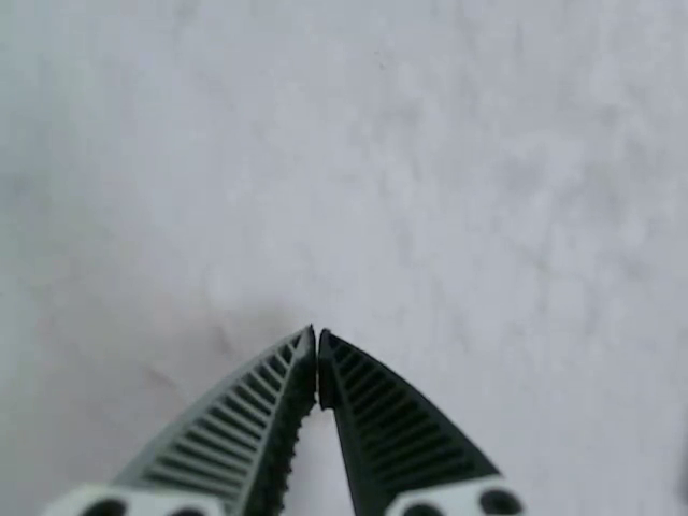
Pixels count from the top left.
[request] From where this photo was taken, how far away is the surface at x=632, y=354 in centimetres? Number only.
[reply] 13.2
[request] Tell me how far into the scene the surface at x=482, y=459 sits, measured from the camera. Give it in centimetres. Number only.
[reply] 8.5
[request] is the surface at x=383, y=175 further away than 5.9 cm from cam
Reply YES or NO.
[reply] YES
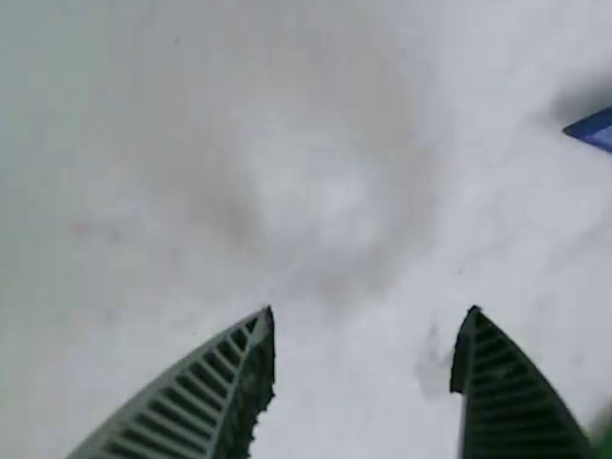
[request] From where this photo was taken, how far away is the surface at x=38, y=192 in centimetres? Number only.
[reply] 13.0
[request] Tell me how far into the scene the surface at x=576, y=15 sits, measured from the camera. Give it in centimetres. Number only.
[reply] 12.2
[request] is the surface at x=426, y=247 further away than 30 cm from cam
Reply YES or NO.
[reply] NO
